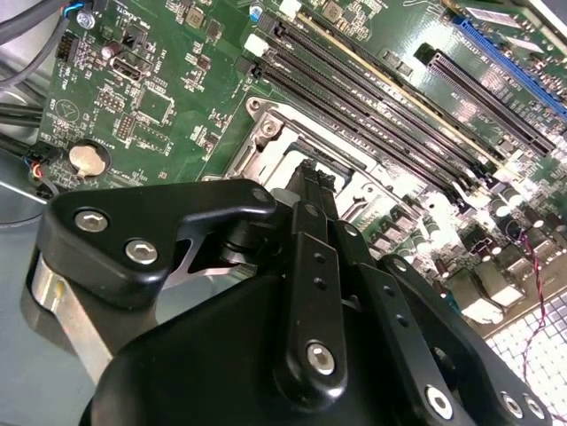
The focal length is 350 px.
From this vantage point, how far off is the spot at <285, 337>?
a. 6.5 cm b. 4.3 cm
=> a.
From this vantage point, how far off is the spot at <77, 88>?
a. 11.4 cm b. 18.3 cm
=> b.
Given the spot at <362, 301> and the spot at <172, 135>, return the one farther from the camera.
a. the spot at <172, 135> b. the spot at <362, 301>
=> a.
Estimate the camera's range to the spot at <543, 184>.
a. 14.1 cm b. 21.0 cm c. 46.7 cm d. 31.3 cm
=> b.
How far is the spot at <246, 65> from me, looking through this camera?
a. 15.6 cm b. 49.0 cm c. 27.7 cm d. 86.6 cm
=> a.
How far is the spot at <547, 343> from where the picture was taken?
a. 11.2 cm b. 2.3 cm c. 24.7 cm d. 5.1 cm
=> c.
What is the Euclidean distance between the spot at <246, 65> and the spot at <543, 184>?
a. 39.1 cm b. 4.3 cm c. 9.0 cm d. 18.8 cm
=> d.
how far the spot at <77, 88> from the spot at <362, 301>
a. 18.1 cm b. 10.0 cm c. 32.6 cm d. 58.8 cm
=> a.
